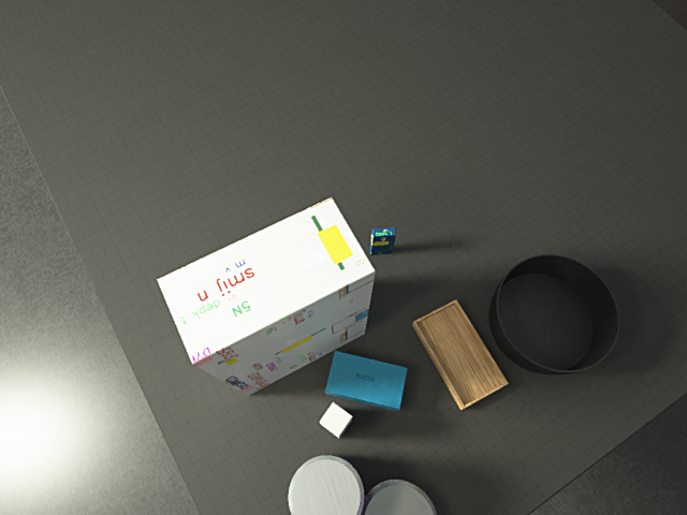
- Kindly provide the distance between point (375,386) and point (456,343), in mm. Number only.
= 126
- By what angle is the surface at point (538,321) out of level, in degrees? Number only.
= 0
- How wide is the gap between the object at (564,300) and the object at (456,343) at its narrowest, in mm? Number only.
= 16
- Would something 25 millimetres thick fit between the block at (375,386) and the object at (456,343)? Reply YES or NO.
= YES.
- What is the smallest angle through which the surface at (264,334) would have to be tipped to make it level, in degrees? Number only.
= 90
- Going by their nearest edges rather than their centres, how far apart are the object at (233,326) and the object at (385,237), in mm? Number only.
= 62
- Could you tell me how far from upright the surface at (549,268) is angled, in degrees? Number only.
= 8
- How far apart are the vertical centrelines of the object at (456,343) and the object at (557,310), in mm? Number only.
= 120
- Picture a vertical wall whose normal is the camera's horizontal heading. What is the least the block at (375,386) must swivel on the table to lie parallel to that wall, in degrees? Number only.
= 13
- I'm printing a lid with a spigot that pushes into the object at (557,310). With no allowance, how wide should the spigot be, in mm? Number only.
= 143
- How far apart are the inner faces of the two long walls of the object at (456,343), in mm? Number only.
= 60
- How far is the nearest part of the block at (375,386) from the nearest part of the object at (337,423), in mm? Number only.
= 14
